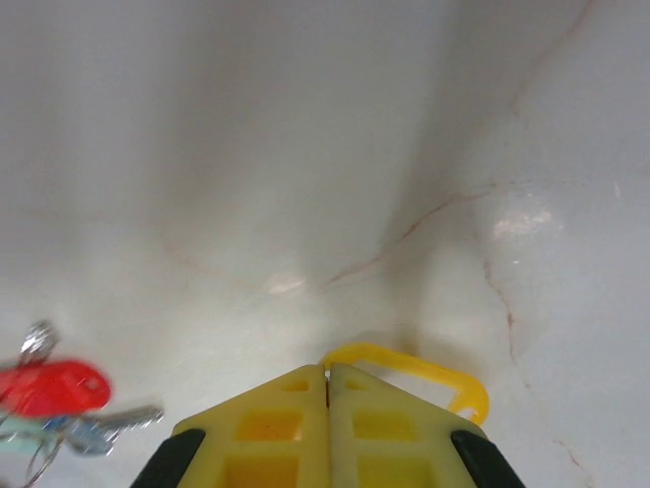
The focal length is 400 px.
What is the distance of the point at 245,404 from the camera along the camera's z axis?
0.072 meters

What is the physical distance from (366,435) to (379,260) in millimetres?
38

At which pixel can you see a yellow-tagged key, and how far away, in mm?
[432,372], 107 mm

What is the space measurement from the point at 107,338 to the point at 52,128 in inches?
2.54

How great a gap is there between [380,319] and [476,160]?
4.6cm

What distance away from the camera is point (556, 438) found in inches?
4.46

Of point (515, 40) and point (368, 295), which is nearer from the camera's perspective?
point (515, 40)

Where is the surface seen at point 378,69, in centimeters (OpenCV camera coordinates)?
(1.0, -3.3, 7.5)

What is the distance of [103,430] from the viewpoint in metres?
0.148

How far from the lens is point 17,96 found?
0.089m

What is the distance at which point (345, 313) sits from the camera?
0.104 metres

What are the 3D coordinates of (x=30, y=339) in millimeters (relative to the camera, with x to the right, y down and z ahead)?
(-96, 31, 130)

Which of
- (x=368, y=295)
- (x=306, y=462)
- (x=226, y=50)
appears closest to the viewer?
(x=306, y=462)

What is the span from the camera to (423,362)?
0.106 metres

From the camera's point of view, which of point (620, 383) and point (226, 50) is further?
point (620, 383)

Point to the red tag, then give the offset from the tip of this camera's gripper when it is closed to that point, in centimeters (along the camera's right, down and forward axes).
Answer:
(51, 389), offset (-9.7, 1.7, 4.4)

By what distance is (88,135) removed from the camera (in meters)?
0.091

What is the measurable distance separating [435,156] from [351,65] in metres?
0.024

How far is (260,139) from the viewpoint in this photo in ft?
0.279
